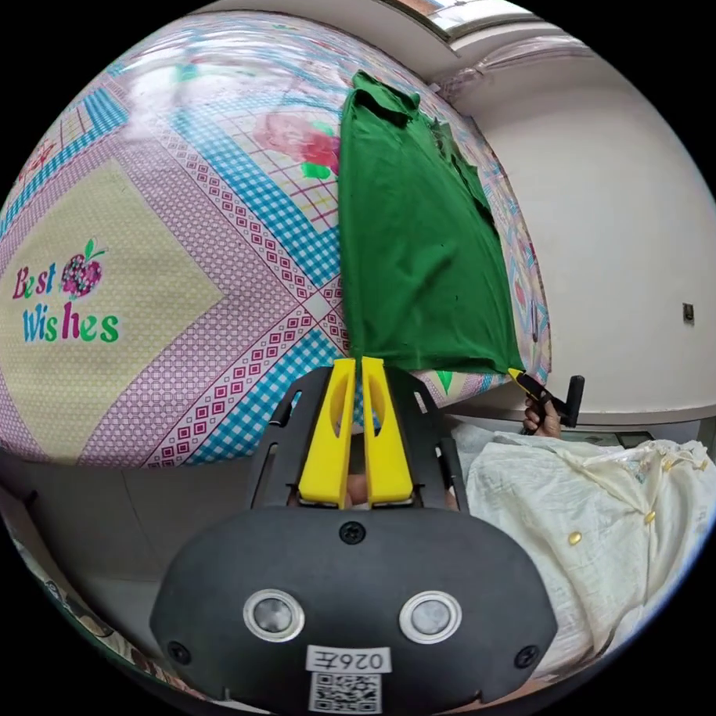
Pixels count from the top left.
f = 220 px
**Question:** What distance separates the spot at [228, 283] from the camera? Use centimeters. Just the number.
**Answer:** 16.3

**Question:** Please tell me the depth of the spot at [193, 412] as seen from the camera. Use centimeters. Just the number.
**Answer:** 14.2

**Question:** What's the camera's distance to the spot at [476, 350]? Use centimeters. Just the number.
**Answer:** 39.8

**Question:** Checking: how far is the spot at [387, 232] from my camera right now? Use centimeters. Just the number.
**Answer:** 27.6

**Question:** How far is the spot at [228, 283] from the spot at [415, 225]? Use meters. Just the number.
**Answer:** 0.298

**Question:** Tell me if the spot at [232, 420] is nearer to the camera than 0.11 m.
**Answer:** no

